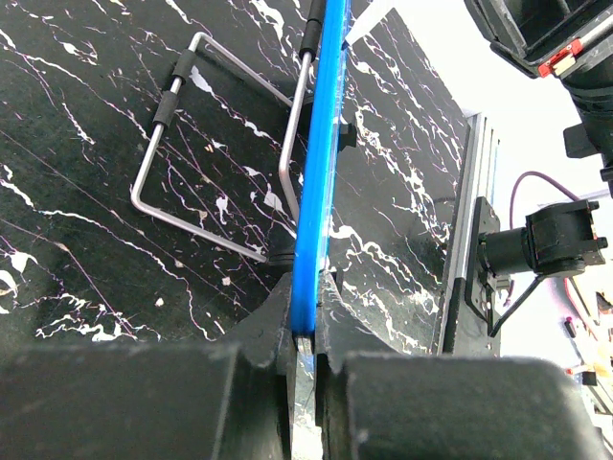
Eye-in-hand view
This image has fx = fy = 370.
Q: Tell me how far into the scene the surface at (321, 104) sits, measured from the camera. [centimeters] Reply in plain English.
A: In this image, the depth of the surface at (321, 104) is roughly 10.1 cm.
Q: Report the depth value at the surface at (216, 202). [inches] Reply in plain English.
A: From where the picture was taken, the surface at (216, 202) is about 10.7 in away.
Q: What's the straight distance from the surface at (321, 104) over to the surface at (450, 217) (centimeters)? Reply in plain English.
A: Measured in 3D, the distance from the surface at (321, 104) to the surface at (450, 217) is 46.7 cm.
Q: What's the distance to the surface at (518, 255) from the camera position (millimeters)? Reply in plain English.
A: Relative to the camera, the surface at (518, 255) sits at a depth of 501 mm.
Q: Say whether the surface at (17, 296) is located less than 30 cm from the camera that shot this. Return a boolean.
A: true
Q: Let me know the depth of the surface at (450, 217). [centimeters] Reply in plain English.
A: Looking through the camera, the surface at (450, 217) is about 52.5 cm away.
